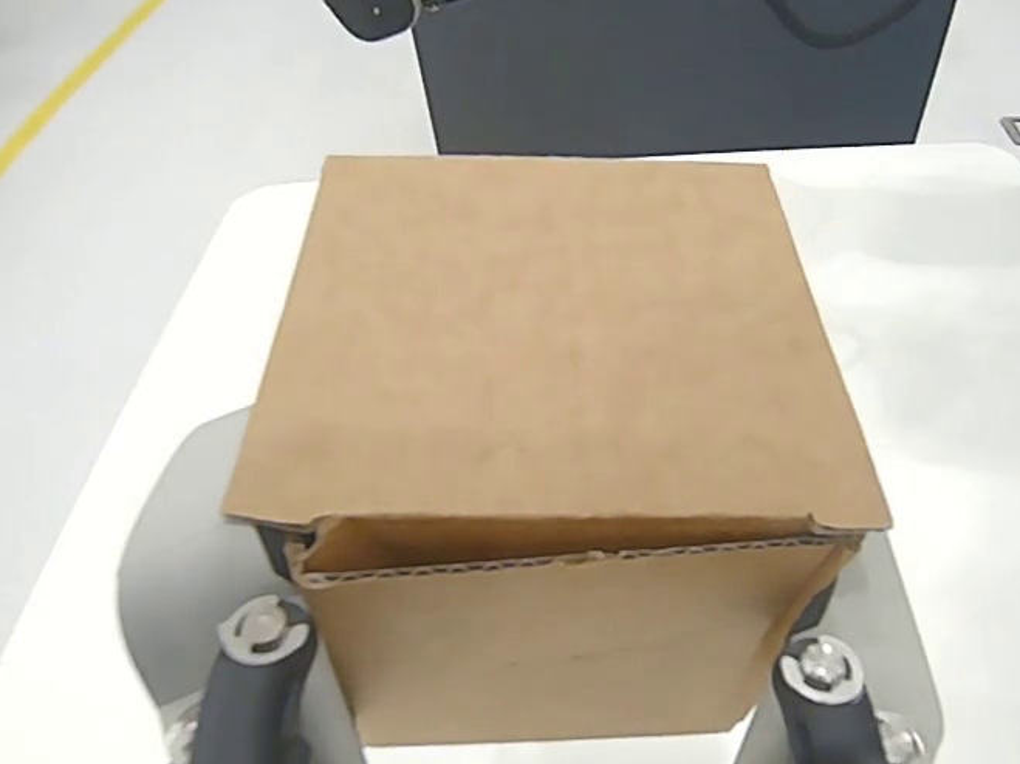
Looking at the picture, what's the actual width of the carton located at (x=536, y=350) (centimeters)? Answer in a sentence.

The true width of the carton located at (x=536, y=350) is 8.3 centimeters.

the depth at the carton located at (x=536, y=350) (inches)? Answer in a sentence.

The distance from the camera to the carton located at (x=536, y=350) is 4.2 inches.

